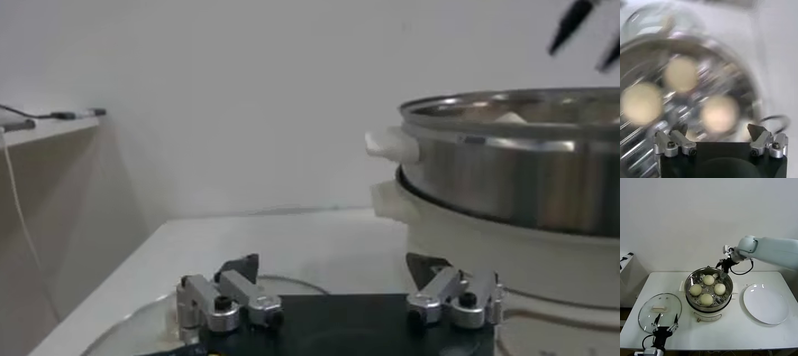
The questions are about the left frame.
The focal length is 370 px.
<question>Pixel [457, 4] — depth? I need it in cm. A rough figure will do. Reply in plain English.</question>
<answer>Pixel [457, 4] lies at roughly 59 centimeters from the camera.</answer>
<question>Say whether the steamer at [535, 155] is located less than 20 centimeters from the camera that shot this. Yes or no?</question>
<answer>No</answer>
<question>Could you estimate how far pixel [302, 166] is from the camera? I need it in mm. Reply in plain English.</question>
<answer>The z-distance from the camera to pixel [302, 166] is 690 millimeters.</answer>
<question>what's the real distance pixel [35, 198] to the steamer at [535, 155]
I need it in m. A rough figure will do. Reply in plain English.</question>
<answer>As the crow flies, pixel [35, 198] to the steamer at [535, 155] is 0.85 meters.</answer>
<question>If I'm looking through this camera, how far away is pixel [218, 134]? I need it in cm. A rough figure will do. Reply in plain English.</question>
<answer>The depth of pixel [218, 134] is 68 centimeters.</answer>
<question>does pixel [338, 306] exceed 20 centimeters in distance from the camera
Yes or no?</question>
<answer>No</answer>
